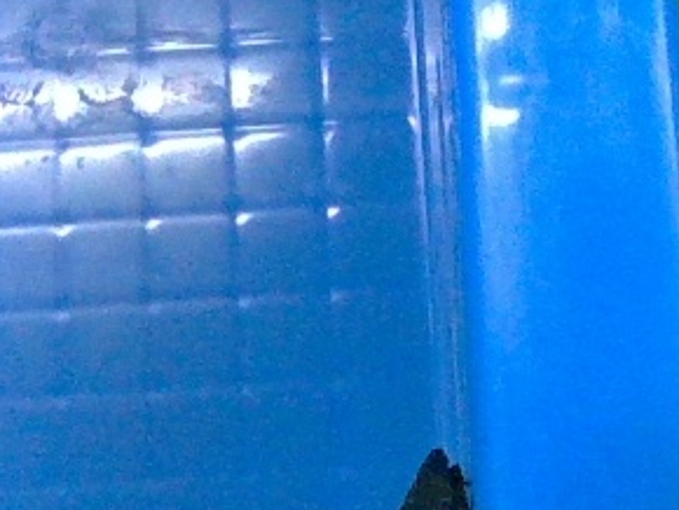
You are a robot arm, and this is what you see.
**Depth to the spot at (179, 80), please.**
24 cm

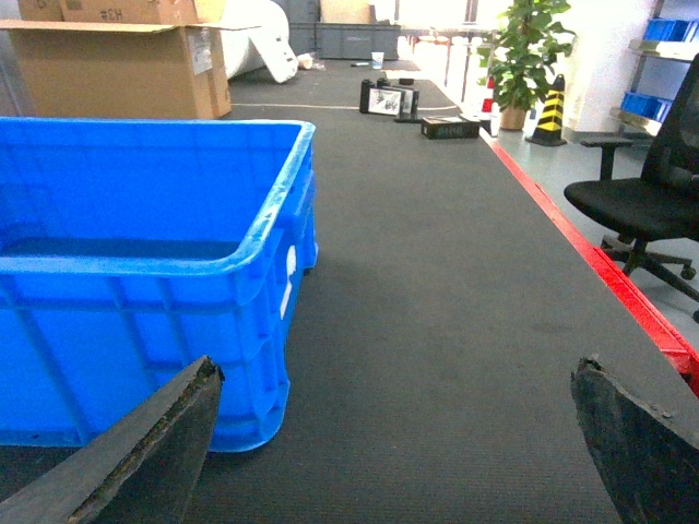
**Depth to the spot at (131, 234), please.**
57 cm

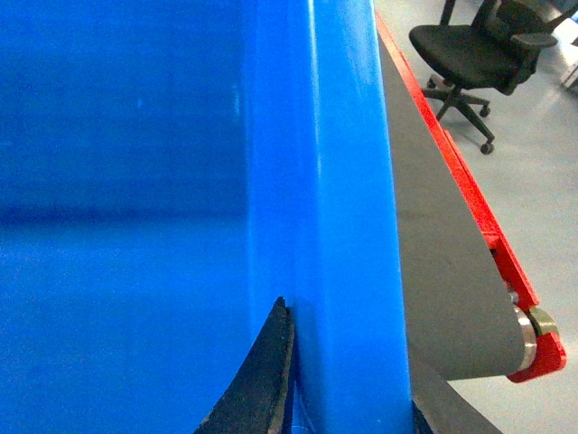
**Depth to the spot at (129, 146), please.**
22 cm

